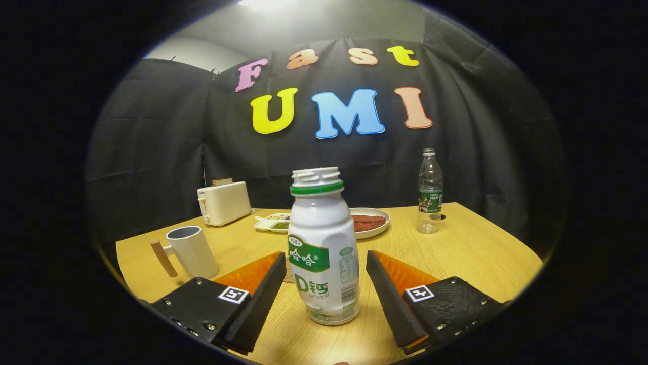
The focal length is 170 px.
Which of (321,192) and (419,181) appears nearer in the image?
(321,192)

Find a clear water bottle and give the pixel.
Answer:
(430, 191)

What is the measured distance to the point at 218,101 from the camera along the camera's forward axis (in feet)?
3.302

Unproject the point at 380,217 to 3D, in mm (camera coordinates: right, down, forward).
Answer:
(157, 100, 480)

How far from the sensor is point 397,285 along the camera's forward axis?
82 mm

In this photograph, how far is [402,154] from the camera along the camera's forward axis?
0.761 meters

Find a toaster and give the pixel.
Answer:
(224, 203)

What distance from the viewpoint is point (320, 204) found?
0.112 meters

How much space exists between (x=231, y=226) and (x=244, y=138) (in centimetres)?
72.0

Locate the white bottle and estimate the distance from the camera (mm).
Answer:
[324,248], 105 mm

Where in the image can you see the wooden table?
(471, 253)

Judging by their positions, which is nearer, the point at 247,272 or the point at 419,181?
the point at 247,272

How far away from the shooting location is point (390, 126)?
751 millimetres

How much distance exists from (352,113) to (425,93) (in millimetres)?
469

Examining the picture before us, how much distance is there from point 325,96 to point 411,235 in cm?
88.3

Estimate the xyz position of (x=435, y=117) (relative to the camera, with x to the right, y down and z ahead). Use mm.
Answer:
(569, -436, 676)

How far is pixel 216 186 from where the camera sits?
588 mm

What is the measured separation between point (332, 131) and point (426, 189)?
630 mm

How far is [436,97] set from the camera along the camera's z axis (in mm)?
648

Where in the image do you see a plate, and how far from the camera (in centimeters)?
(369, 222), 46.2 centimeters

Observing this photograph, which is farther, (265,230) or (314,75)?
(314,75)

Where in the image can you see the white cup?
[191, 251]

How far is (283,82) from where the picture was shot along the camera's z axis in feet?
2.818
